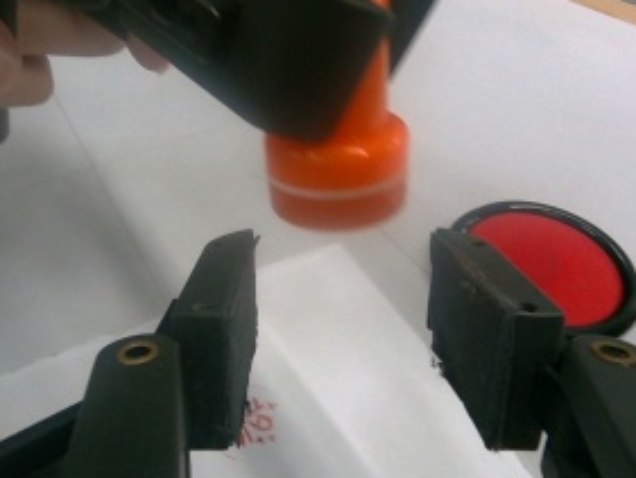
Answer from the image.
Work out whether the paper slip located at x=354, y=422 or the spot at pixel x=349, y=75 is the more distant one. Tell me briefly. The paper slip located at x=354, y=422 is the farther one.
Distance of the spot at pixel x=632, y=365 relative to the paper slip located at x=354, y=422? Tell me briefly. It's about 97 millimetres.
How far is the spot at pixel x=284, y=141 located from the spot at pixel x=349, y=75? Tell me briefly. Best guess: 16 millimetres.
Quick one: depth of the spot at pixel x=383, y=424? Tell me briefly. About 150 millimetres from the camera.
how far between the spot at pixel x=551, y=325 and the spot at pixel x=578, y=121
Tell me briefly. 243 millimetres
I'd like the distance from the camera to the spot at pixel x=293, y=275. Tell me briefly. Its depth is about 190 millimetres.
